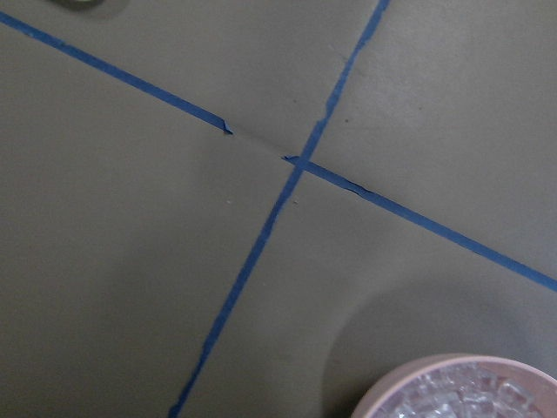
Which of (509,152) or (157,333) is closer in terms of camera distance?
(157,333)

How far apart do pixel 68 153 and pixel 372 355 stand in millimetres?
347

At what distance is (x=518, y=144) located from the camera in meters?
0.400

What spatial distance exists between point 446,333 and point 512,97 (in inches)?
9.54

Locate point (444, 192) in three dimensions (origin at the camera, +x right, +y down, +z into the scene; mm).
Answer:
(161, -15, 393)

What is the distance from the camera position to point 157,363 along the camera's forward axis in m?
0.371

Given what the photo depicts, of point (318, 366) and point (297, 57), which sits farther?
point (297, 57)

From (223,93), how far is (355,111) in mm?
131

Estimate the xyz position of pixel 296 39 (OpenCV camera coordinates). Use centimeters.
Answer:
(1.7, -16.8, 40.2)

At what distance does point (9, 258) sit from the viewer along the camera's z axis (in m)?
0.375

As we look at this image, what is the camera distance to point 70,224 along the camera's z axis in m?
0.379

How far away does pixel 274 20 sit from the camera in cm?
40.3

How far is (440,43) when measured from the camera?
1.332ft

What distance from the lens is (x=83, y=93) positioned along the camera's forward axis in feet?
1.279

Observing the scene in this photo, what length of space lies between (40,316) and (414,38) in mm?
450

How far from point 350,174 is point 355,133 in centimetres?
4.1

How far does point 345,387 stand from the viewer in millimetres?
374

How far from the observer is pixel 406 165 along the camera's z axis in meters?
0.394

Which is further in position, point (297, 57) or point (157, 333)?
point (297, 57)

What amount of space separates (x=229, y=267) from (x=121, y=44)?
0.797 feet

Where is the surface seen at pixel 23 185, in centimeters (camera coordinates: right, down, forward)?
(-24.2, -2.2, 38.1)
